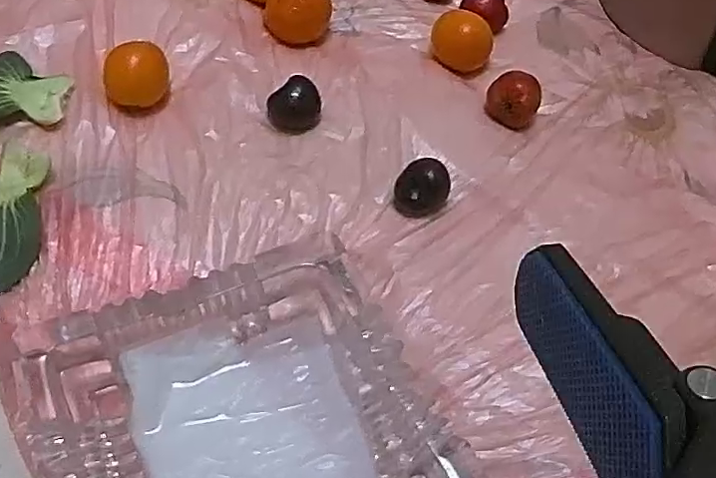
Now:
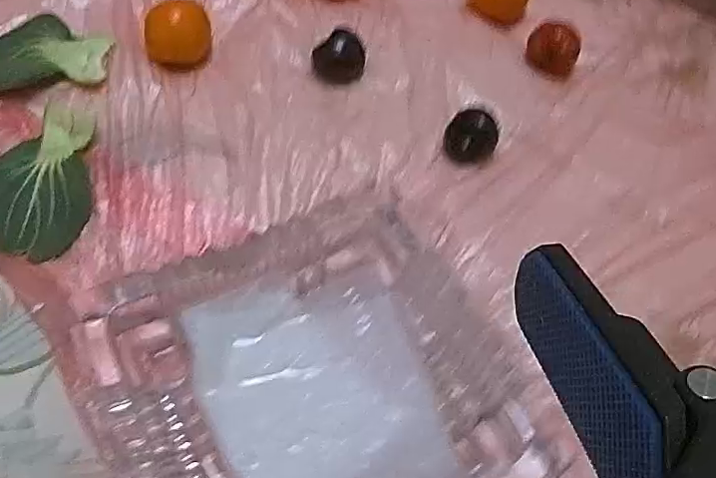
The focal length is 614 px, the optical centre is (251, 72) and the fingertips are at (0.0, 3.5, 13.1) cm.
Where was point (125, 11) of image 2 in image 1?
[86, 52]
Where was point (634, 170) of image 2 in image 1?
[589, 223]
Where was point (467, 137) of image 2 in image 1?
[417, 189]
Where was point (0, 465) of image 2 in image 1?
out of view
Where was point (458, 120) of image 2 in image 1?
[409, 171]
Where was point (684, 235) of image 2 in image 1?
[638, 290]
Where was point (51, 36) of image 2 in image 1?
[13, 74]
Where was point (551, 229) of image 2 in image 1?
[498, 283]
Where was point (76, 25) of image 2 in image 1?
[38, 64]
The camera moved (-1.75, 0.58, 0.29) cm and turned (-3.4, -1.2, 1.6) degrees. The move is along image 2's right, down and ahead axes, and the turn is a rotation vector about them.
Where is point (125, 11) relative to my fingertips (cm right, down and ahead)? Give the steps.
Same point in image 1: (86, 52)
Lens distortion: too large to triangulate
Depth by eye: about 36.3 cm
Right of the camera: about -7.6 cm
Down from the camera: about -3.7 cm
Offset = (right, down, depth) - fingertips = (-7.6, -3.7, 36.3) - (0.0, 3.5, 13.1) = (-7.6, -7.2, 23.2) cm
Between the fingers? no
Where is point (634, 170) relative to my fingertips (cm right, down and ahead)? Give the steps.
Same point in image 1: (589, 223)
Lens distortion: too large to triangulate
Depth by eye: about 26.6 cm
Right of the camera: about 19.5 cm
Down from the camera: about 5.0 cm
Offset = (right, down, depth) - fingertips = (19.5, 5.0, 26.6) - (0.0, 3.5, 13.1) = (19.5, 1.5, 13.5) cm
Between the fingers? no
